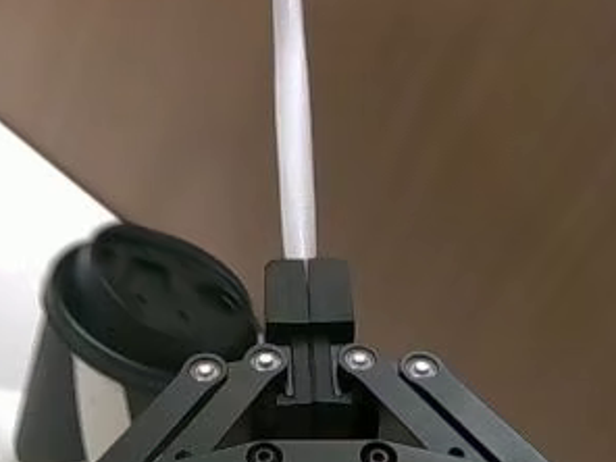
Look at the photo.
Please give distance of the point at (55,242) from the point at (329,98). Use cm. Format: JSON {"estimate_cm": 19.6}
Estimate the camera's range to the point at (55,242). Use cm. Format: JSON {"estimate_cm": 51.2}
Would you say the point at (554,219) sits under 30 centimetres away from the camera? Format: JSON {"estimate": false}
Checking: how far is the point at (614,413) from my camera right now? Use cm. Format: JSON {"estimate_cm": 42.7}
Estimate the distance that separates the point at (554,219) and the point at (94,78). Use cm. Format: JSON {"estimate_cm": 33.4}
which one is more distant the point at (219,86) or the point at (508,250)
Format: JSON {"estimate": "point at (219,86)"}
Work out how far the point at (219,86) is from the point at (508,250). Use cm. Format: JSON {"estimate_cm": 20.3}
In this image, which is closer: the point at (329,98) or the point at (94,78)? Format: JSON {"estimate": "point at (329,98)"}
